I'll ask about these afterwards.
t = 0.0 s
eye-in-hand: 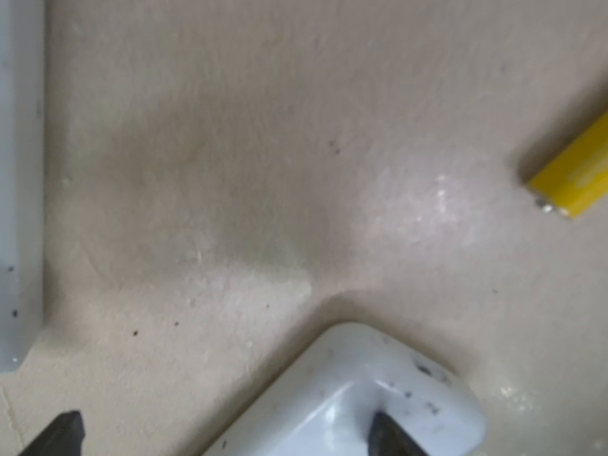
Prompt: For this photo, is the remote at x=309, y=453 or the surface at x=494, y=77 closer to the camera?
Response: surface at x=494, y=77

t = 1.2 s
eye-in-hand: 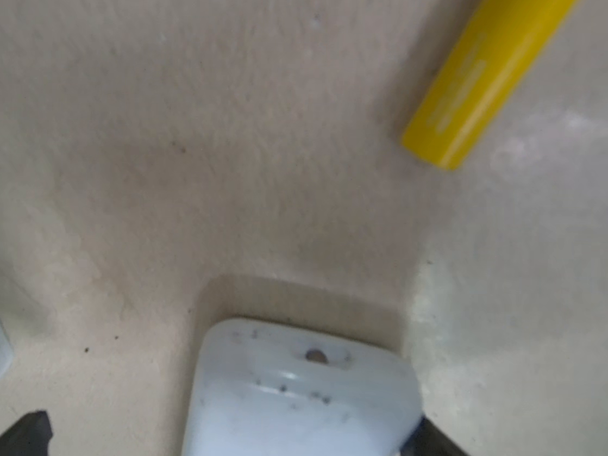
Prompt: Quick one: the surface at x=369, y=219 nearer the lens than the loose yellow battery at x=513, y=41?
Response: nope

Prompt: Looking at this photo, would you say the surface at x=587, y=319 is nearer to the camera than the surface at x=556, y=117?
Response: nope

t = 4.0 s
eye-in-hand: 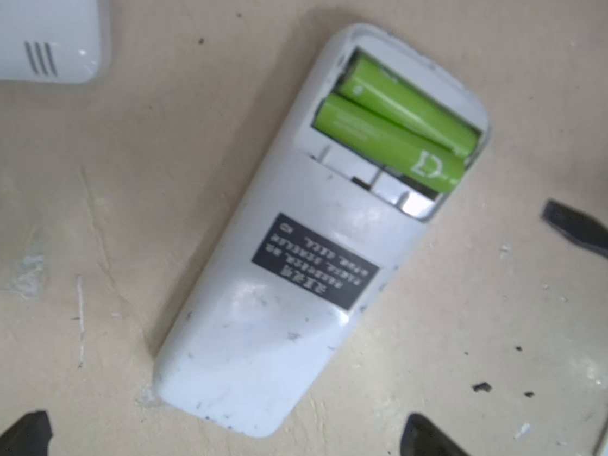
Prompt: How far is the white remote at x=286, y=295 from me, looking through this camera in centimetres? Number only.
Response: 12.2

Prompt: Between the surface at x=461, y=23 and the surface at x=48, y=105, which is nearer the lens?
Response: surface at x=48, y=105

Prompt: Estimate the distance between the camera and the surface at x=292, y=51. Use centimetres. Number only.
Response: 11.0

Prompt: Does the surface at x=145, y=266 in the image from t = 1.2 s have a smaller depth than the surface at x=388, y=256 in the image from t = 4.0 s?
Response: yep

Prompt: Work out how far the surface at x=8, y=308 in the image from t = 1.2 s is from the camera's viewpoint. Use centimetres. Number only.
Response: 9.0

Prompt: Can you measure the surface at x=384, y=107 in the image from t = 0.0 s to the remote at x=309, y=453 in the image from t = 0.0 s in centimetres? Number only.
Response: 8.5

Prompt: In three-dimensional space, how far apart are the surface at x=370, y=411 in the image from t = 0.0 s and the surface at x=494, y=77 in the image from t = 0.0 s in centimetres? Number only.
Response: 7.5

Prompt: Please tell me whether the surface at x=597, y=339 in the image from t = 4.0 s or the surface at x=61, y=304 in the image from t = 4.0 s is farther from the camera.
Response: surface at x=597, y=339 in the image from t = 4.0 s

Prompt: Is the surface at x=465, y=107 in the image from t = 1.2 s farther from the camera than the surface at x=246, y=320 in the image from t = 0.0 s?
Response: nope

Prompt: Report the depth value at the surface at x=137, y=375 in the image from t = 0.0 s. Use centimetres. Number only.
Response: 10.4

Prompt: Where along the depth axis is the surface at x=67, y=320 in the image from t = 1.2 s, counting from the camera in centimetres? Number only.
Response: 9.3

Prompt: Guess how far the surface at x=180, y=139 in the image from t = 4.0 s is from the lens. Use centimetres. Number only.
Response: 11.0

